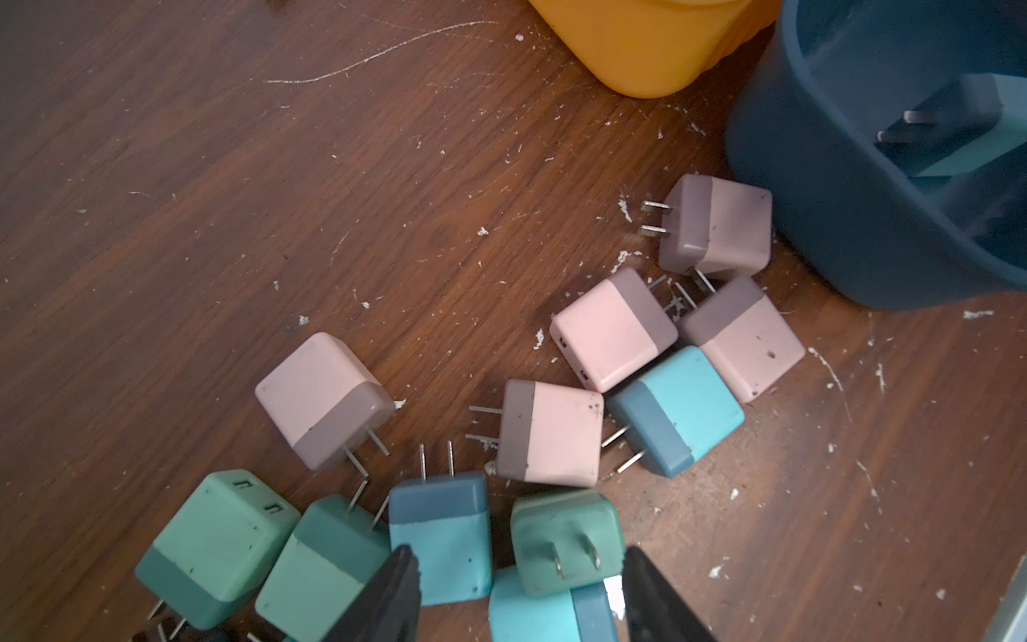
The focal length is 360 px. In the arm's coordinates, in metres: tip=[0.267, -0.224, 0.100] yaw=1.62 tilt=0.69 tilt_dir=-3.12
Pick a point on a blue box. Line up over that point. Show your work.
Blue box: pixel (436, 506)
Where the gripper would land: (512, 517)
Gap right in the image ≈ -0.031 m
Gap up in the image ≈ 0.002 m
Image right, in the arm's axes = (cos(yaw), sin(yaw)) = (cos(1.62), sin(1.62)) = (-0.049, 0.999)
Image up, in the arm's axes = (-sin(yaw), cos(yaw)) = (-0.999, -0.049)
Move = gap right * image right + gap up * image up = -0.031 * (-0.049, 0.999) + 0.002 * (-0.999, -0.049) = (0.000, -0.031) m
Goal = tip + move = (0.267, -0.224) + (0.000, -0.031) = (0.267, -0.255) m
Length of the move = sqrt(0.000^2 + (-0.031)^2) = 0.031 m
Lined up already (within 0.02 m)? 0.031 >= 0.02, so no
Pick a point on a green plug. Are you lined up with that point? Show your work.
Green plug: pixel (565, 525)
Where the gripper would land: (512, 517)
Gap right in the image ≈ 0.020 m
Gap up in the image ≈ -0.002 m
Image right, in the arm's axes = (cos(yaw), sin(yaw)) = (cos(1.62), sin(1.62)) = (-0.049, 0.999)
Image up, in the arm's axes = (-sin(yaw), cos(yaw)) = (-0.999, -0.049)
Move = gap right * image right + gap up * image up = 0.020 * (-0.049, 0.999) + (-0.002) * (-0.999, -0.049) = (0.001, 0.020) m
Goal = tip + move = (0.267, -0.224) + (0.001, 0.020) = (0.268, -0.204) m
Length of the move = sqrt(0.001^2 + 0.020^2) = 0.02002 m
Lined up (within 0.02 m)? 0.02002 >= 0.02, so no
